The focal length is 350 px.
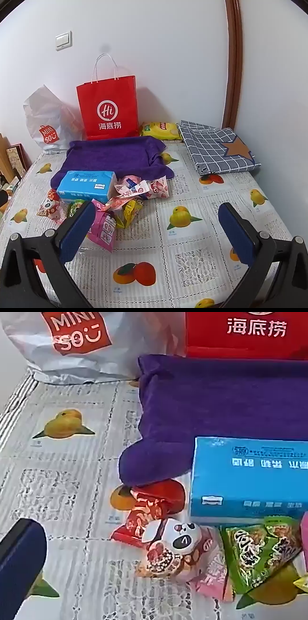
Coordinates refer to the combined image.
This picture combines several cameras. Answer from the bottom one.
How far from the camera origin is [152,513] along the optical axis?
343 mm

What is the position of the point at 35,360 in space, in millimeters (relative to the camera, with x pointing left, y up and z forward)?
(197, 166, 533)

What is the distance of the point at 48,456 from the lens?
446mm

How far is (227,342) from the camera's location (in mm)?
533

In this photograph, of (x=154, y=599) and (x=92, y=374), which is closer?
(x=154, y=599)

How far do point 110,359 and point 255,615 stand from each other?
1.378 ft

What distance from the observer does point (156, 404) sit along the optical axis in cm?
45.8

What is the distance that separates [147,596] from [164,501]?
9.8cm

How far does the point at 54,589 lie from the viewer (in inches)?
12.25

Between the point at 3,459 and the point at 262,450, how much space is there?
1.080 feet

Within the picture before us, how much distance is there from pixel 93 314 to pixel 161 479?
26.3 cm

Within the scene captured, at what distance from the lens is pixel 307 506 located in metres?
0.308

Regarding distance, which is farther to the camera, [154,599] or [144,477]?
[144,477]

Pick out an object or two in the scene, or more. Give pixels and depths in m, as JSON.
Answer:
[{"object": "panda packet", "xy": [180, 548], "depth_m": 0.280}, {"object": "blue tissue pack", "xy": [269, 480], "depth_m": 0.320}, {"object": "purple towel", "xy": [257, 402], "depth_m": 0.505}]

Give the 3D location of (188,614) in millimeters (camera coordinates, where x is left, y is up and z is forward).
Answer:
(-26, -130, 286)

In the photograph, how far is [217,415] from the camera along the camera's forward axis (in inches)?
19.06

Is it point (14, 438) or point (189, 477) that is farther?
point (14, 438)

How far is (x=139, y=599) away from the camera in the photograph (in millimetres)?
300
